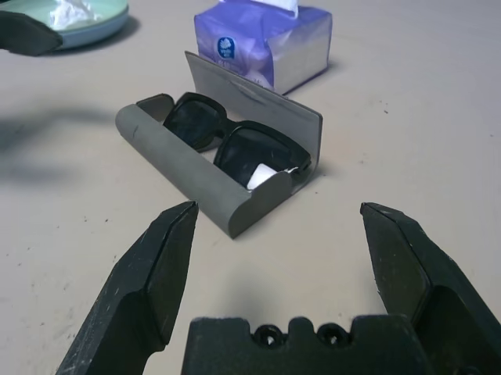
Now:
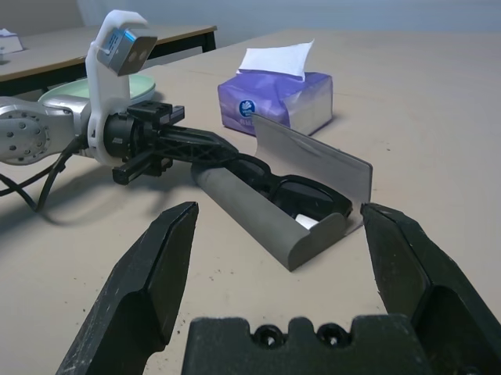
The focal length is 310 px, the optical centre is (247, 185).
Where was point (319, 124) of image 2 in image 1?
[311, 74]
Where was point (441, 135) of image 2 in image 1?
[447, 98]
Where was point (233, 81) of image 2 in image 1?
[213, 12]
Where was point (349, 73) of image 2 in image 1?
[355, 12]
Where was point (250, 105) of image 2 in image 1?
[230, 44]
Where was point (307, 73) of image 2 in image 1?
[301, 8]
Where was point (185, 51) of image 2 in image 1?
out of view
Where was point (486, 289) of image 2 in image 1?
hidden
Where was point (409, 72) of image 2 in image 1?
[424, 15]
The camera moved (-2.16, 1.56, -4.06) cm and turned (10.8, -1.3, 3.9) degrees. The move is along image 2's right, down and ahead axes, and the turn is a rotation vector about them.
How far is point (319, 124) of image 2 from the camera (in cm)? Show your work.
Same point in image 1: (311, 74)
Lens distortion: small
Corrected for the turn = (311, 74) rotated by (-10.8, 1.3, -3.9) degrees = (310, 132)
Shift in x = 310 - 319 = -9 px, too small to triangulate
Depth by eye ≈ 39.8 cm
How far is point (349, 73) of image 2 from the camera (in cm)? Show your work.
Same point in image 1: (355, 12)
Lens distortion: small
Corrected for the turn = (355, 12) rotated by (-10.8, 1.3, -3.9) degrees = (344, 75)
Shift in x = 344 - 349 = -5 px, too small to triangulate
Depth by eye ≈ 60.5 cm
